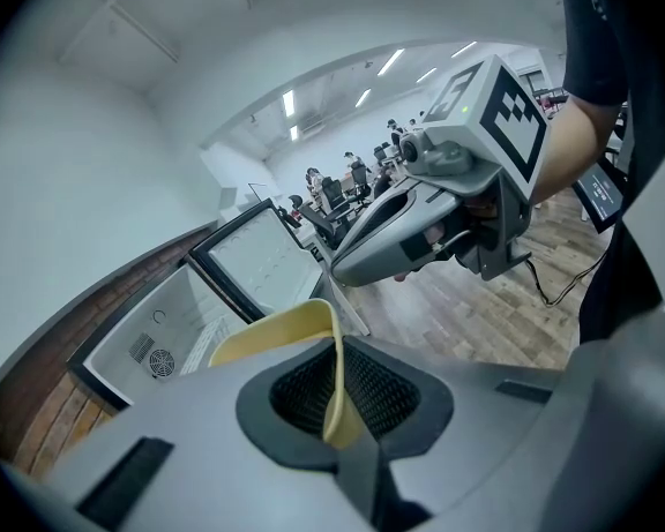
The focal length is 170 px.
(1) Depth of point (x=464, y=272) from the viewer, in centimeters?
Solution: 128.5
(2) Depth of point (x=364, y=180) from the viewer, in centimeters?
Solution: 359.6
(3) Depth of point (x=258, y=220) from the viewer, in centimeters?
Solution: 64.4
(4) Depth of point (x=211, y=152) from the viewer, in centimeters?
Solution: 142.3
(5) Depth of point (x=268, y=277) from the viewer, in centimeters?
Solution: 63.1
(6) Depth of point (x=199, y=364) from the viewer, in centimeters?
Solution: 33.7
